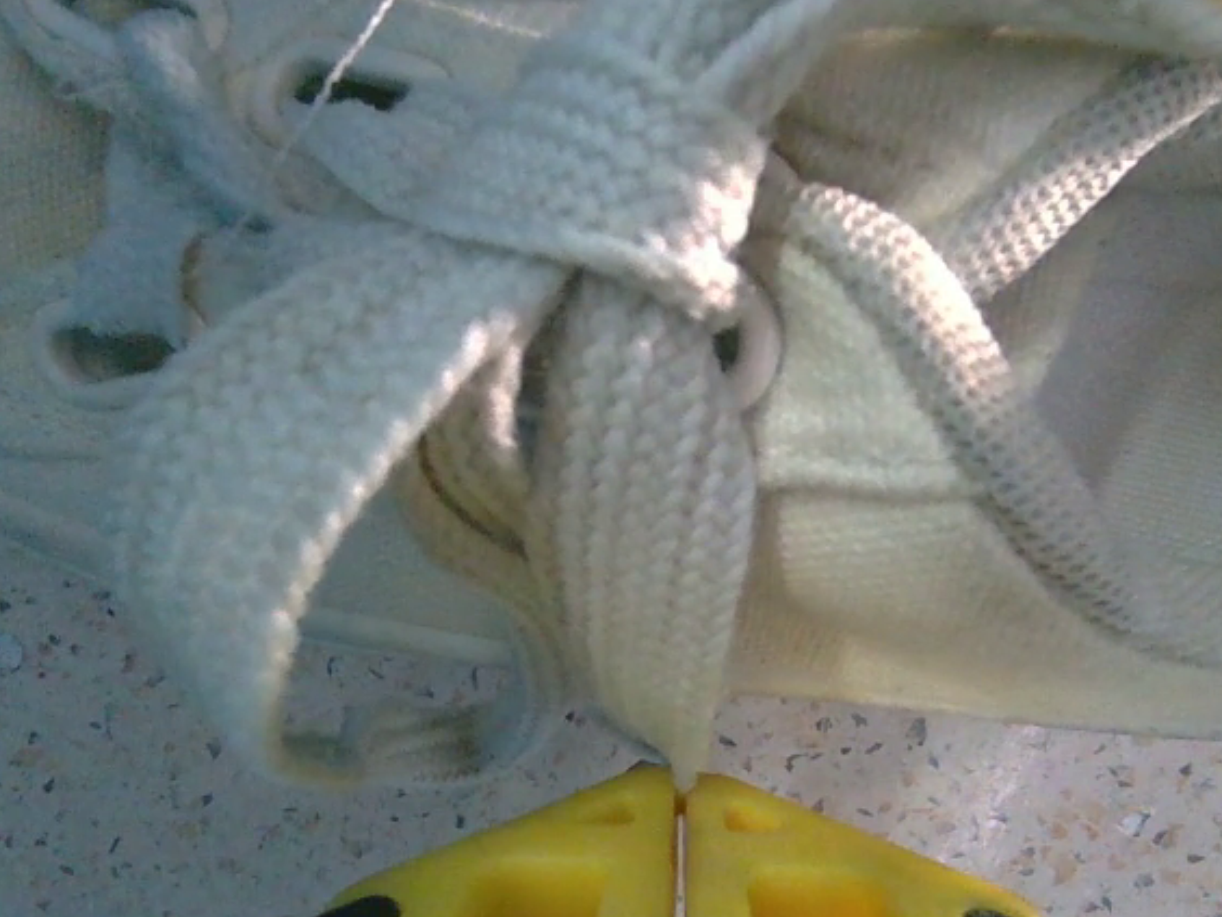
Q1. Is the knot at column 609, row 170 narrow enough to fit between gripper fingers that open to 2.8 cm?
A) No B) Yes
A1. B

Q2. Camera directions only: what left/right, up/down and forward/back move takes the knot at column 609, row 170 to the sneaker at column 677, row 354?
A2. 0.4 cm to the right; 1.1 cm down; 0.4 cm forward

